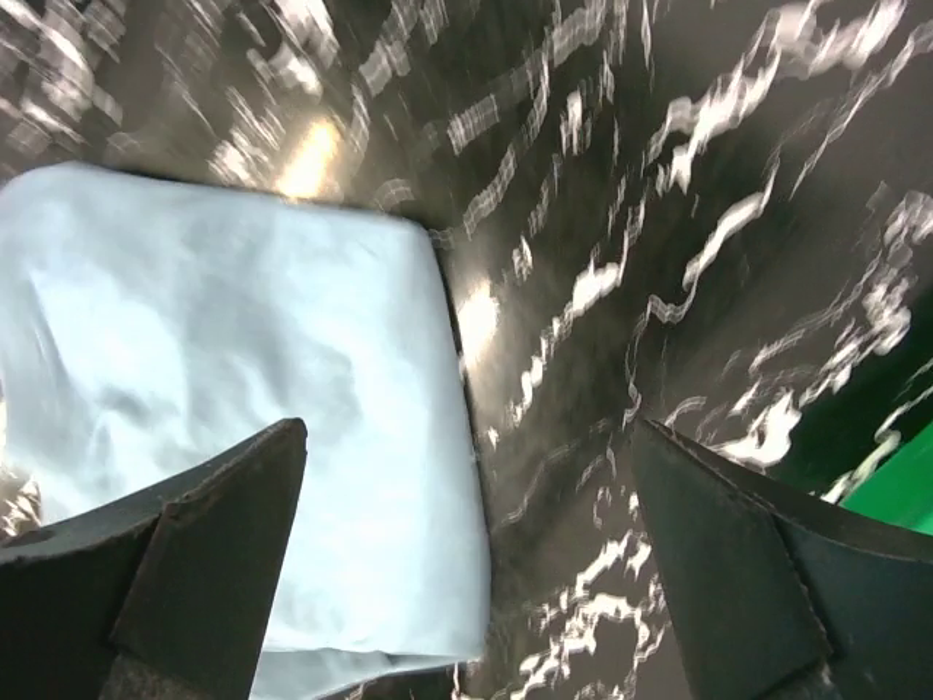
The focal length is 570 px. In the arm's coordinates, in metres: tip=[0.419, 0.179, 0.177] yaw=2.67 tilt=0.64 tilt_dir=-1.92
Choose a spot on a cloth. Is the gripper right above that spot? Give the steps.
Cloth: pixel (180, 317)
Going straight down, the gripper lands at: (497, 323)
Error right in the image ~ -0.160 m
Error up in the image ~ 0.008 m
Image right, in the arm's axes = (cos(yaw), sin(yaw)) = (cos(2.67), sin(2.67)) = (-0.891, 0.454)
Image up, in the arm's axes = (-sin(yaw), cos(yaw)) = (-0.454, -0.891)
Move = error right * image right + error up * image up = -0.160 * (-0.891, 0.454) + 0.008 * (-0.454, -0.891) = (0.139, -0.080) m
New position = tip + move = (0.419, 0.179) + (0.139, -0.080) = (0.558, 0.099) m
Length of the move = sqrt(0.139**2 + (-0.080)**2) = 0.160 m
Lined up (within 0.02 m)? 0.160 >= 0.02, so no
